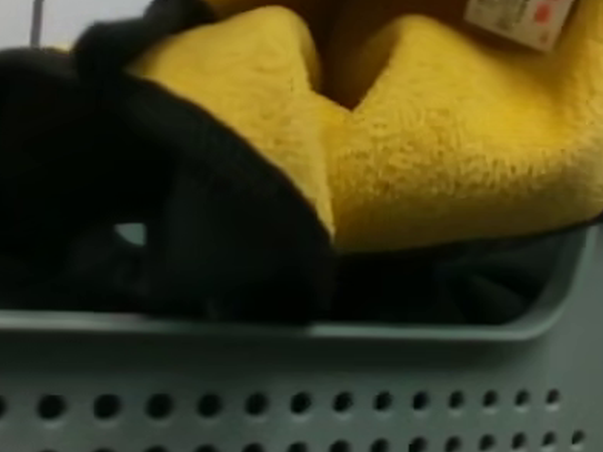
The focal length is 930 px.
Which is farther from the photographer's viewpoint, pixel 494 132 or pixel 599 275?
pixel 599 275

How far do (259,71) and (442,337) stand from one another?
7.9 cm

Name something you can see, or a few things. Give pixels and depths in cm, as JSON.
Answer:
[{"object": "bunched yellow cloth", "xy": [445, 96], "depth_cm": 17.6}]

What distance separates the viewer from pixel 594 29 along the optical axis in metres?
0.186

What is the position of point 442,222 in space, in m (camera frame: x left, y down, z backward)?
(-0.027, -0.001, -0.178)

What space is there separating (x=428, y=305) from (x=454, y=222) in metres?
0.041

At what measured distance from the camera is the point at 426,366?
8.13 inches

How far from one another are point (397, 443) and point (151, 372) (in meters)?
0.061

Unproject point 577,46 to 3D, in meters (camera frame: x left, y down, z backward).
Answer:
(-0.055, -0.036, -0.188)

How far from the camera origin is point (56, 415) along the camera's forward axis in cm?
16.8

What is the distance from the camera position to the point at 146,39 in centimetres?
15.8

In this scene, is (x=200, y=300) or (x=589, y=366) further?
(x=589, y=366)

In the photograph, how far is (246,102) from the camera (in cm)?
15.2

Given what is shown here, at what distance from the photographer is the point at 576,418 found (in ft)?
0.773

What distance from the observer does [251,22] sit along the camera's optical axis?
16.2cm

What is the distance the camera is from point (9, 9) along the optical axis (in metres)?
0.397

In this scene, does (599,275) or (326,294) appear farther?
(599,275)
